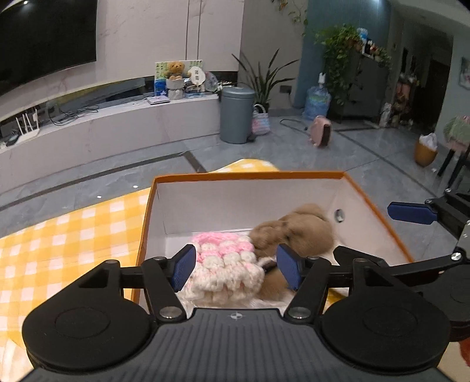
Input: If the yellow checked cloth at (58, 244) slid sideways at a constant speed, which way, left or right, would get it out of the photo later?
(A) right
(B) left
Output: A
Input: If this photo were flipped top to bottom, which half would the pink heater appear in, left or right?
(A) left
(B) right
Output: B
